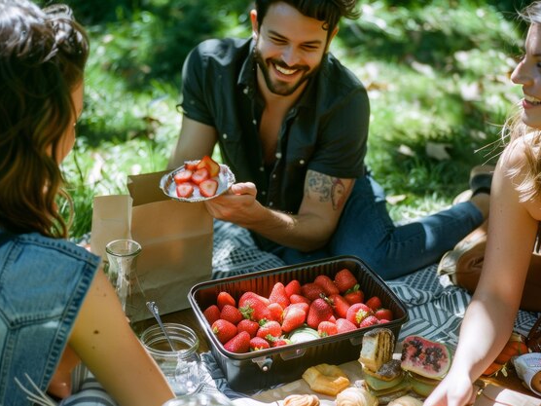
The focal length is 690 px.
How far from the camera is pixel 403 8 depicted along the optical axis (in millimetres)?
4973

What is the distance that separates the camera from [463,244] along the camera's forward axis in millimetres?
2730

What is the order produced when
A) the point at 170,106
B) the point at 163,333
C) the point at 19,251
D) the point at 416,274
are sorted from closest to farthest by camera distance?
the point at 19,251 → the point at 163,333 → the point at 416,274 → the point at 170,106

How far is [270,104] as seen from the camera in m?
2.66

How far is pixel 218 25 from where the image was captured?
15.0 feet

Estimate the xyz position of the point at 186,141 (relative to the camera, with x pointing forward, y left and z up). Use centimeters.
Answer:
(271, 33, 24)

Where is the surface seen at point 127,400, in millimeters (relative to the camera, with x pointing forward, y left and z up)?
(1553, 320, -443)

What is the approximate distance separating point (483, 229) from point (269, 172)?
0.89 m

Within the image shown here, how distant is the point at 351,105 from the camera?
2580 millimetres

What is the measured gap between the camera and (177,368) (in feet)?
6.19

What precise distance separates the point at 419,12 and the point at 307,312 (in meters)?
3.46

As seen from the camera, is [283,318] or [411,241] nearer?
[283,318]

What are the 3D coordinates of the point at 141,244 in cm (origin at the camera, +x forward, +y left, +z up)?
(212, 40, -13)

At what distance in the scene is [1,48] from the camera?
1.31 m

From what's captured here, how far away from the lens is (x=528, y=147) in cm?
201

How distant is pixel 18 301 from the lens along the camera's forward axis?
4.32 feet

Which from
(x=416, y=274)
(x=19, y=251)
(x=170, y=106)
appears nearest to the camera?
(x=19, y=251)

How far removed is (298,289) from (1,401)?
3.31 ft

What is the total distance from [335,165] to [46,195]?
1.35 metres

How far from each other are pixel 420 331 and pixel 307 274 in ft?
1.41

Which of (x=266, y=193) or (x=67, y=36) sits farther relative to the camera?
(x=266, y=193)

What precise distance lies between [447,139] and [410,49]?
3.44ft

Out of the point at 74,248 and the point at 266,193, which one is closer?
the point at 74,248
